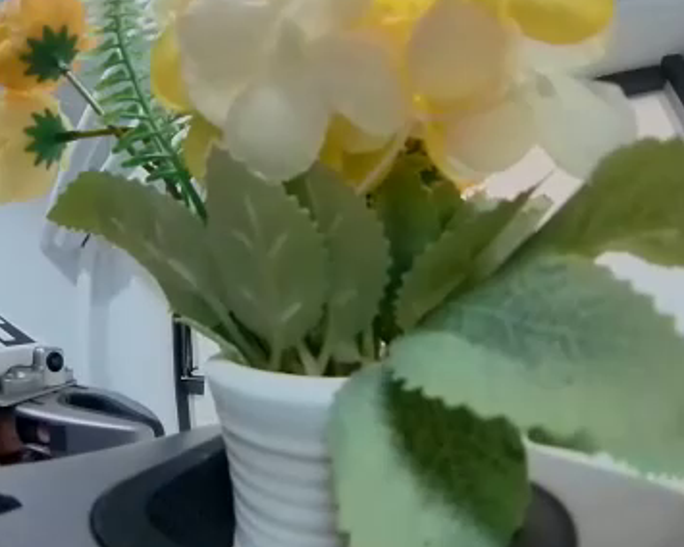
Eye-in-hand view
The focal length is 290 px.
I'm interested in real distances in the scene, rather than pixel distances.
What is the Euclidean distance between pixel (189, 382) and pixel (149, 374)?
0.30 m.

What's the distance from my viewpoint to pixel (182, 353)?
1.64 m.

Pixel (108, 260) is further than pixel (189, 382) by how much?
0.39 m.

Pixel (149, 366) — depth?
1.60 m.

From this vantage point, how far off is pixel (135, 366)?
1.63 m.

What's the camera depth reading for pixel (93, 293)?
1.81 m.

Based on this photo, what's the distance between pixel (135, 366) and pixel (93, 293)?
0.75 m.

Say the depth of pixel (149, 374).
1.59 m.

